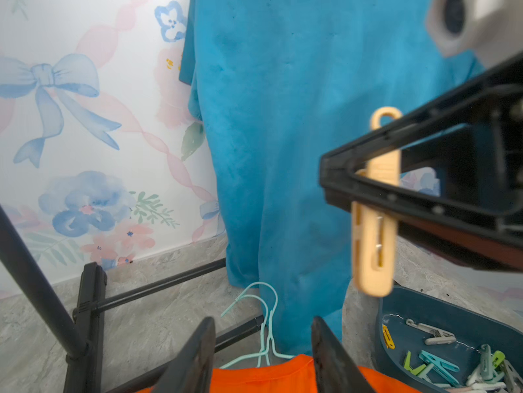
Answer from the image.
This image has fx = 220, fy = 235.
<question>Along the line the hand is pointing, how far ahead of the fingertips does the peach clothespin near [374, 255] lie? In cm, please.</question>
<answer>Around 0.9 centimetres</answer>
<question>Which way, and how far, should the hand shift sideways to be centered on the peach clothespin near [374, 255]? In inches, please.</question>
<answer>1.8 inches right</answer>
